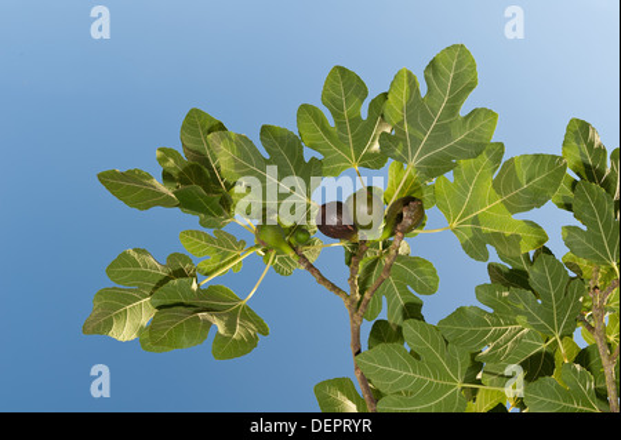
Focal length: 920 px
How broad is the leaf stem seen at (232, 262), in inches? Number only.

0.2

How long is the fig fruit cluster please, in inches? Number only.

4.1

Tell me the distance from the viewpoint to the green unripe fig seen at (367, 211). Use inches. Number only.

34.4

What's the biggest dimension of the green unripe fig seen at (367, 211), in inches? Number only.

1.9

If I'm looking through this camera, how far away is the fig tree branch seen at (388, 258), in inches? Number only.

34.2

